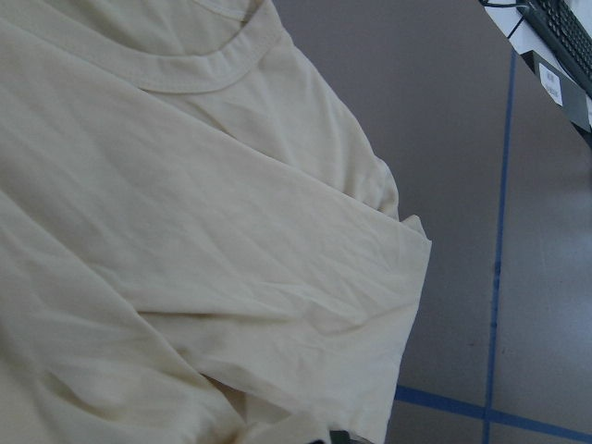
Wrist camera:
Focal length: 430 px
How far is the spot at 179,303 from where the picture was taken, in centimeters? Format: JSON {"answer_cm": 19.5}
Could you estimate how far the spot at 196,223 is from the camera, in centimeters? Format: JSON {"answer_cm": 21.1}
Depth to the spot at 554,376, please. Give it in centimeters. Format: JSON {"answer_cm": 46.7}
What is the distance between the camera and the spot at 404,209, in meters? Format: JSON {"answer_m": 0.329}
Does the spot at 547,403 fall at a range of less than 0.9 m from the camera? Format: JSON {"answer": true}
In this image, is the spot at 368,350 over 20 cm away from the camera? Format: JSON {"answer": true}
